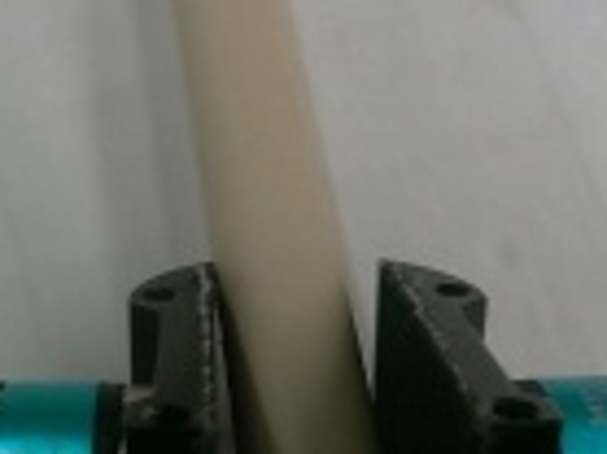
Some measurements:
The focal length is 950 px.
> Quick one: pixel (x=198, y=443) or pixel (x=146, y=185), which is farther out from the camera?
A. pixel (x=146, y=185) B. pixel (x=198, y=443)
A
> Pixel (x=399, y=133): how much farther than pixel (x=316, y=277)?
2.7 cm
> What is the distance between pixel (x=146, y=185) and pixel (x=526, y=316), measured point to point?
A. 7.1 cm B. 4.9 cm C. 2.2 cm D. 3.3 cm
B
